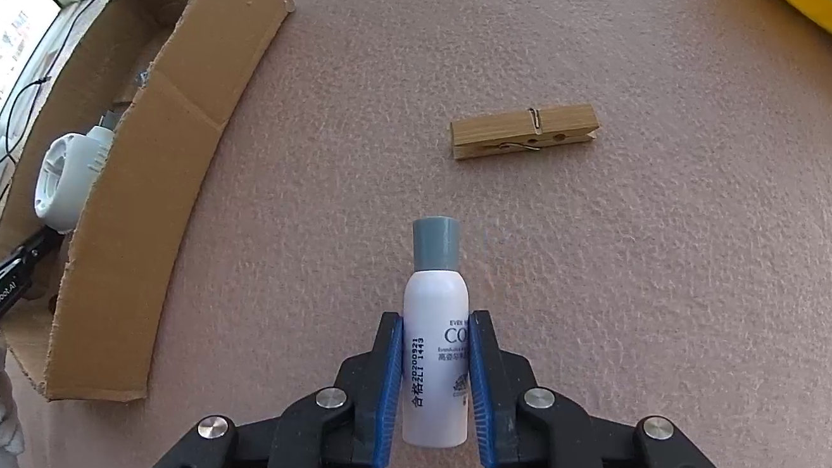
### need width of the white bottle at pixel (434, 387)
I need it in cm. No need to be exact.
2 centimetres

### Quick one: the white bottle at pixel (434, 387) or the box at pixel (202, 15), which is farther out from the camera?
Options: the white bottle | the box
the box

